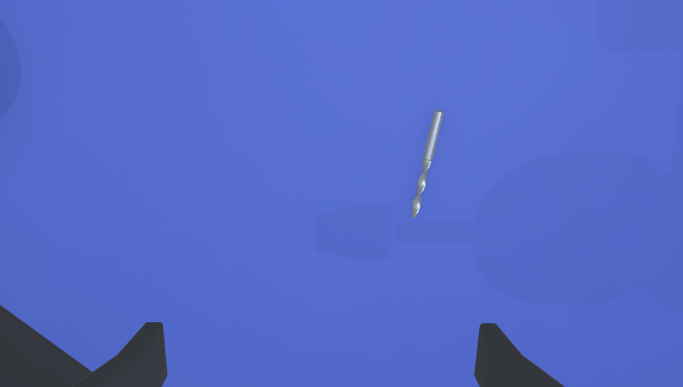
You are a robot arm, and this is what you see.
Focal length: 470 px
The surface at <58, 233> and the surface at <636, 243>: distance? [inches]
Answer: Looks like 12.4in.
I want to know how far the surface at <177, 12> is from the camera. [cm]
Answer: 21.8cm, roughly.
